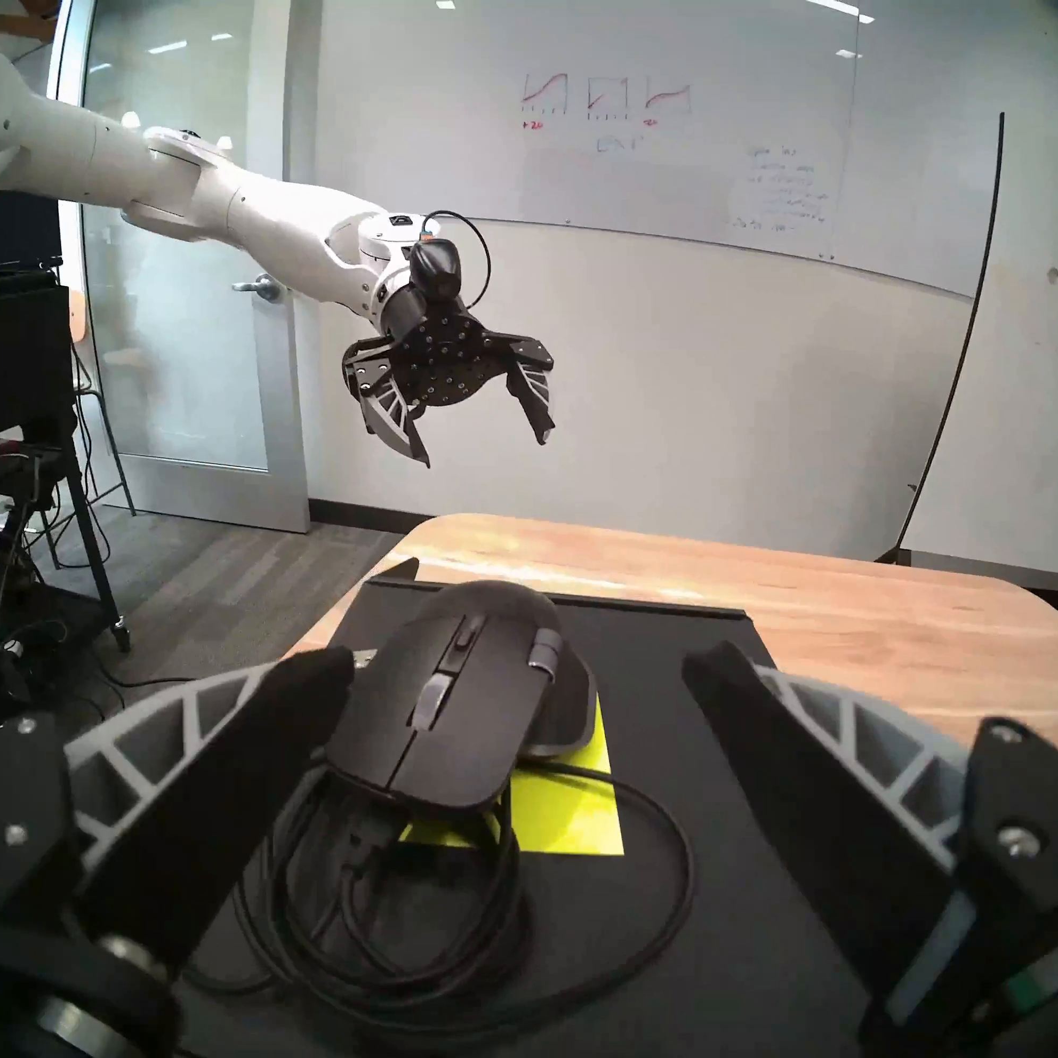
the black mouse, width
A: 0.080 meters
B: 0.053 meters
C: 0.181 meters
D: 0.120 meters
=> A: 0.080 meters
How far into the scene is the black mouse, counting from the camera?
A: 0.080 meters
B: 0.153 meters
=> B: 0.153 meters
